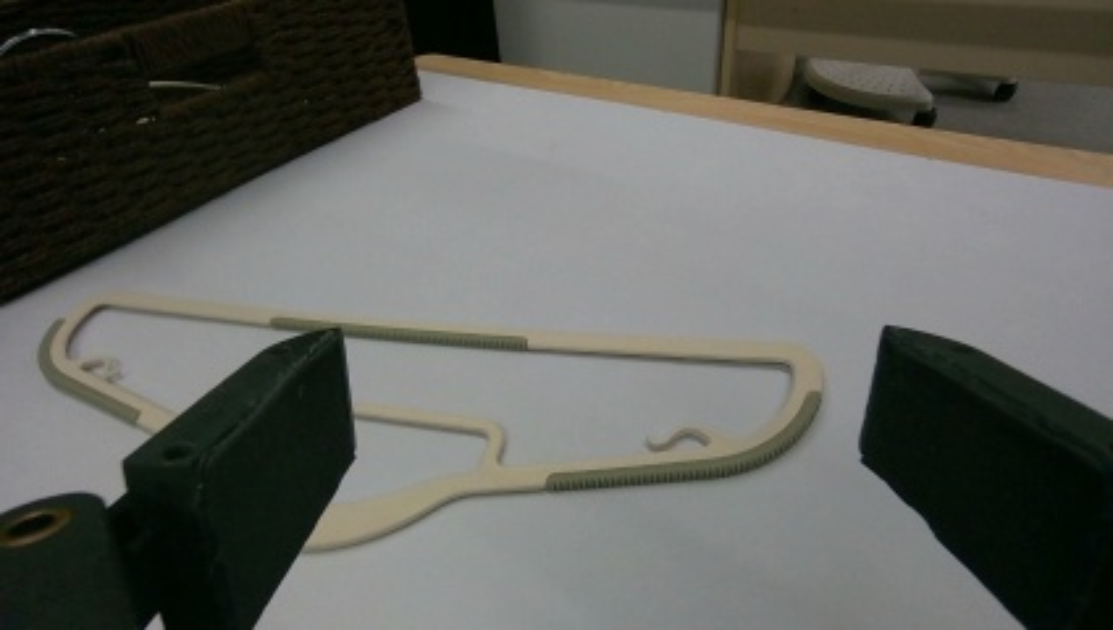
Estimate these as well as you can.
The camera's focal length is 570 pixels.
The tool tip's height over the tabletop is 0.115 m.
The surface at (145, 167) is 0.046 m above the tabletop.
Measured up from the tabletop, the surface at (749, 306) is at 0.000 m.
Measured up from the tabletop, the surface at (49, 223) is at 0.037 m.
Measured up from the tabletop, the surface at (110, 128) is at 0.076 m.
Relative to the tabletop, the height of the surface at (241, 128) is 0.044 m.
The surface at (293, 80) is 0.061 m above the tabletop.
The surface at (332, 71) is 0.056 m above the tabletop.
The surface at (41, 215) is 0.043 m above the tabletop.
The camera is 0.194 m above the tabletop.
